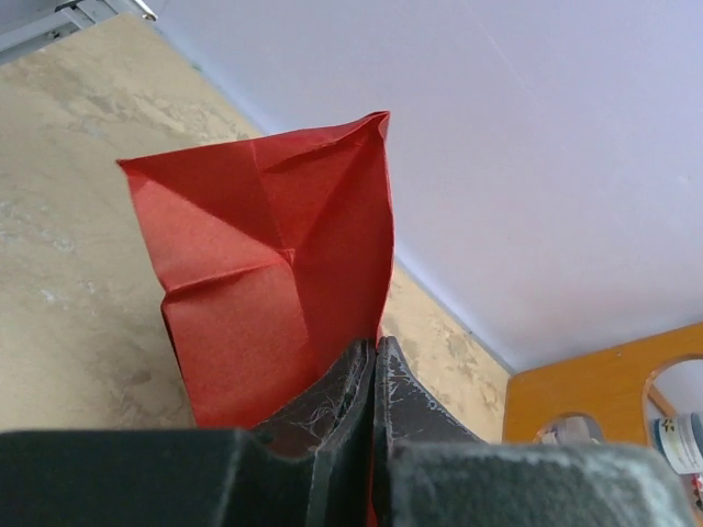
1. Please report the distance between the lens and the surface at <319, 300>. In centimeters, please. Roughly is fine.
17 centimeters
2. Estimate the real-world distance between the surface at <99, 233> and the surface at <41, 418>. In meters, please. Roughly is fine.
0.13 meters
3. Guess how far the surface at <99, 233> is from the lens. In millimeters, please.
359 millimeters
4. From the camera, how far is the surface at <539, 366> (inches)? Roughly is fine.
25 inches
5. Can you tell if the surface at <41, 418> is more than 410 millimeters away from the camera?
no
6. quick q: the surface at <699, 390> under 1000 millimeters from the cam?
yes
